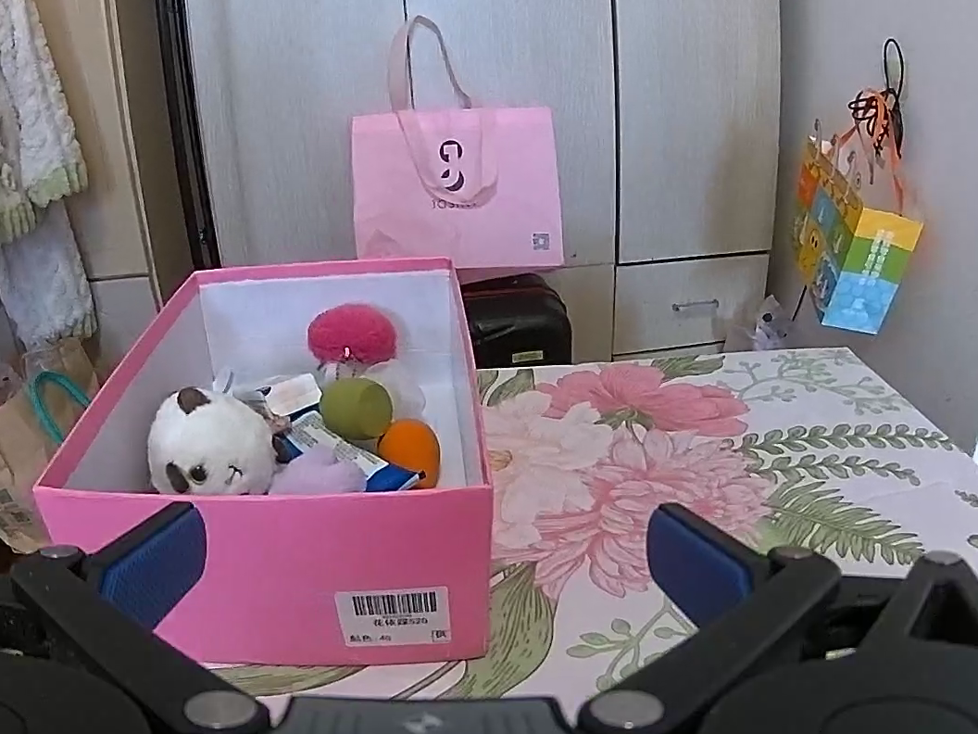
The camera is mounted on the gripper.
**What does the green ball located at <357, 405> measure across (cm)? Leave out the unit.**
5

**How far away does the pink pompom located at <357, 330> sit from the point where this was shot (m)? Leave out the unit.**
0.50

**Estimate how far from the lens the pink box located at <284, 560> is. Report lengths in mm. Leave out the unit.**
278

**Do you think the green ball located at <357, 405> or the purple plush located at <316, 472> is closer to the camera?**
purple plush

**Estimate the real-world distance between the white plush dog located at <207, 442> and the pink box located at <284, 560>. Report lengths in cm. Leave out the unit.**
10

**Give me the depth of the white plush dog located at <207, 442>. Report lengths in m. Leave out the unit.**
0.36

